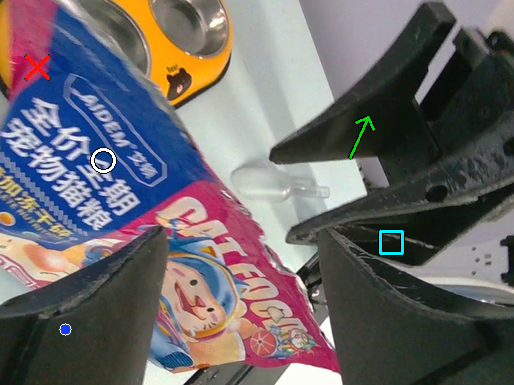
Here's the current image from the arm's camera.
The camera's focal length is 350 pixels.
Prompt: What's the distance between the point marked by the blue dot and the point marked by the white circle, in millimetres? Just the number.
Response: 155

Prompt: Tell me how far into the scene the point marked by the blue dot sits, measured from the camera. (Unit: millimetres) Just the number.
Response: 64

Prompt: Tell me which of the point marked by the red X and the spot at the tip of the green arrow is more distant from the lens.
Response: spot at the tip of the green arrow

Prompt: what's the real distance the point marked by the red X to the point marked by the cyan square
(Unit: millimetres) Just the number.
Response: 214

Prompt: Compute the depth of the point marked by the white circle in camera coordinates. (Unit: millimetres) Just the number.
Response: 201

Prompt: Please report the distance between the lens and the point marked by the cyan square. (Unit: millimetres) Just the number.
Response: 193

